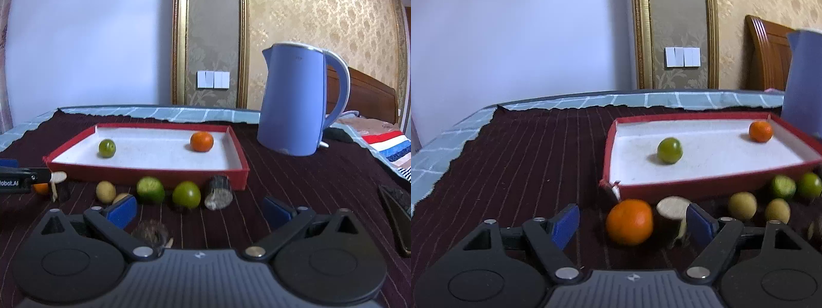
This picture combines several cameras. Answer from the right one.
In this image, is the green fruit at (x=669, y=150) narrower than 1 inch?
nope
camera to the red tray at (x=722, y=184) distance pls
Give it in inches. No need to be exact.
9 inches
